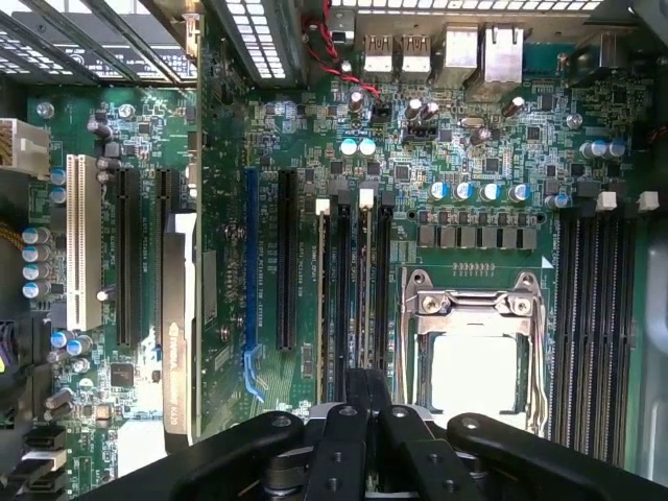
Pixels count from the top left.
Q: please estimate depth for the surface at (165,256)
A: Approx. 14.3 centimeters
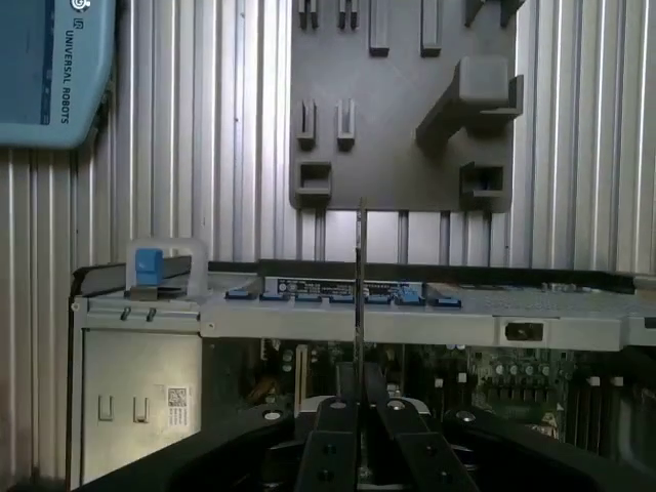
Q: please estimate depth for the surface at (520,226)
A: Approx. 38.1 centimeters
